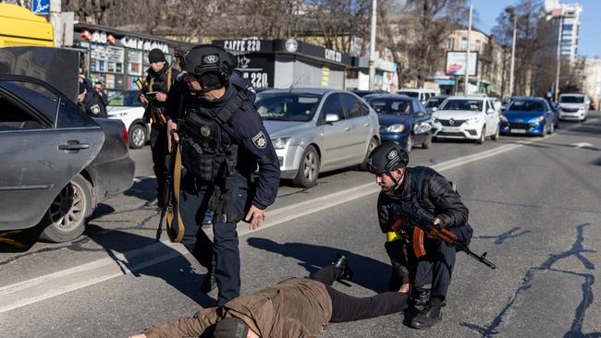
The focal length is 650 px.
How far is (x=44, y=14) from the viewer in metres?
12.6

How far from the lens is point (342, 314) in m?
4.07

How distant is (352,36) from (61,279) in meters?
41.3

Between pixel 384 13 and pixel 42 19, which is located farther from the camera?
pixel 384 13

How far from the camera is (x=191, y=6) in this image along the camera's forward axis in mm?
31359

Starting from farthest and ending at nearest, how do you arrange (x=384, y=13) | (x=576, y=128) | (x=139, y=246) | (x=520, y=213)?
(x=384, y=13)
(x=576, y=128)
(x=520, y=213)
(x=139, y=246)

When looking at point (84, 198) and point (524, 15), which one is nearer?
point (84, 198)

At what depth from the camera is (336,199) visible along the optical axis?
9328mm

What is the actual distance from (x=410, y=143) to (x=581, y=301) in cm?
1149

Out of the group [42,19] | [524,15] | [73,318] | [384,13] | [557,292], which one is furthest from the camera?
[524,15]

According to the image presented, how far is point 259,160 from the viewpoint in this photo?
4012 millimetres

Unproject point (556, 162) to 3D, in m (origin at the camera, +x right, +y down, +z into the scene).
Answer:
(6.25, -0.15, 15.97)

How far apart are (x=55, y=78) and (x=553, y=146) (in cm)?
1842

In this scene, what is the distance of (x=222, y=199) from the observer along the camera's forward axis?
4035 millimetres

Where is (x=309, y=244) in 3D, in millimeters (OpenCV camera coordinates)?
(88, 754, 6539)

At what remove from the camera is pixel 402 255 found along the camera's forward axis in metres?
4.73

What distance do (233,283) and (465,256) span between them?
302cm

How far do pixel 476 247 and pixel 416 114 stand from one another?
11.0 meters

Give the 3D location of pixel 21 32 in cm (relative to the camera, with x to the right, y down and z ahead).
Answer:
(-428, -209, 1002)

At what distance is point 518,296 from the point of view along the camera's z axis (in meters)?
5.11

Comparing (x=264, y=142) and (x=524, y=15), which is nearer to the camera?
(x=264, y=142)

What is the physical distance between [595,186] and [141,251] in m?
9.13

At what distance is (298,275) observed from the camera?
5461mm
